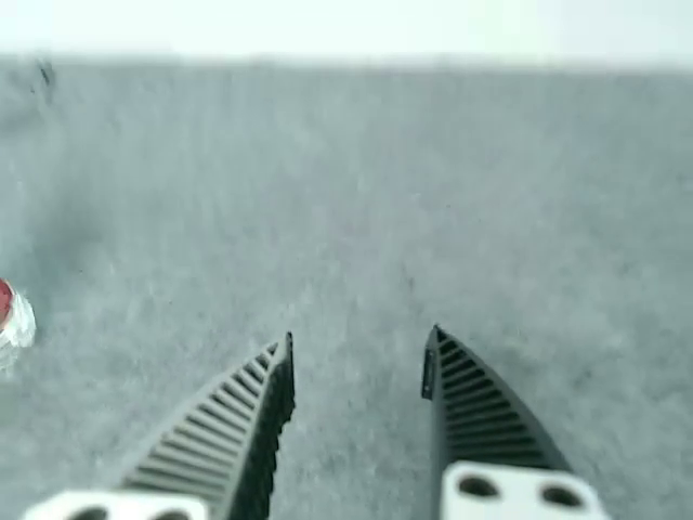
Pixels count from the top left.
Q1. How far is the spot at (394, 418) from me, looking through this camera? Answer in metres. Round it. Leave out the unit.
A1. 0.31

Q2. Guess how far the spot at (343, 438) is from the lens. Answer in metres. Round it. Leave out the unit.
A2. 0.30

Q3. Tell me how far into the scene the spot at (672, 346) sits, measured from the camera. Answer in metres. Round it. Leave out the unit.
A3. 0.33

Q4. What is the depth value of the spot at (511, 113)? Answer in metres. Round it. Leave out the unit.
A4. 0.43

